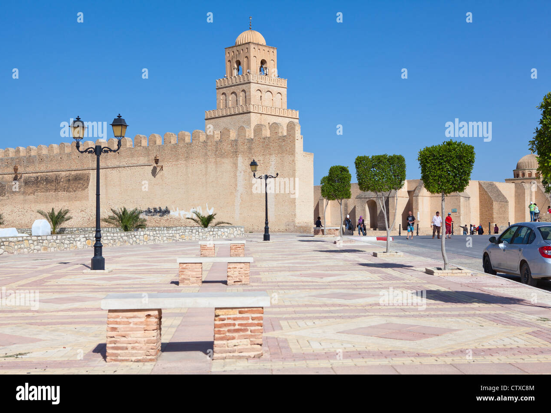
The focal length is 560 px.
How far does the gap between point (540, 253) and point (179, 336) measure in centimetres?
662

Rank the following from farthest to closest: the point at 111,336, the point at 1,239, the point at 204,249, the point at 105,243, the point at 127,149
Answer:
the point at 127,149 → the point at 105,243 → the point at 1,239 → the point at 204,249 → the point at 111,336

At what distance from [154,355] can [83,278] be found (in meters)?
6.68

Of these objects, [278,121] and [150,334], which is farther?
[278,121]

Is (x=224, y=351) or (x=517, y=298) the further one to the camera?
(x=517, y=298)

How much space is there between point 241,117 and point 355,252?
30163 mm

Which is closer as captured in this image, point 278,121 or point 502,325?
point 502,325

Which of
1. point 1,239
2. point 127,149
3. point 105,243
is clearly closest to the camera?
point 1,239

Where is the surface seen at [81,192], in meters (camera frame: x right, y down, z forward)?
(-14.66, -1.09, 41.93)

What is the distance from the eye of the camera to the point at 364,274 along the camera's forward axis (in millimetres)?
11040

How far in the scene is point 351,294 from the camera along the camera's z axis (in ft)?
27.2

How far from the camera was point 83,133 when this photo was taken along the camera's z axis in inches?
526

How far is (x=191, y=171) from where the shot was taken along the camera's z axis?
1446 inches

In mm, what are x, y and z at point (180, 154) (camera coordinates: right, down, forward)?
(-6325, -3510, 37091)

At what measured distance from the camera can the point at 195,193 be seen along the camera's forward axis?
36.7m

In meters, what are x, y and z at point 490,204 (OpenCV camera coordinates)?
(18.22, -0.13, 47.01)

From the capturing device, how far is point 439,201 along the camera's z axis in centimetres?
4597

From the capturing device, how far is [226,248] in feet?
66.8

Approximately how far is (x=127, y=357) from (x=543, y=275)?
7.41 meters

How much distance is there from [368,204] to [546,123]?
39452mm

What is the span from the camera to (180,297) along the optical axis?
16.3 ft

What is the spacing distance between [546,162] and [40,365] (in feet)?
21.3

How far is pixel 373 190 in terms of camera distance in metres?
16.9
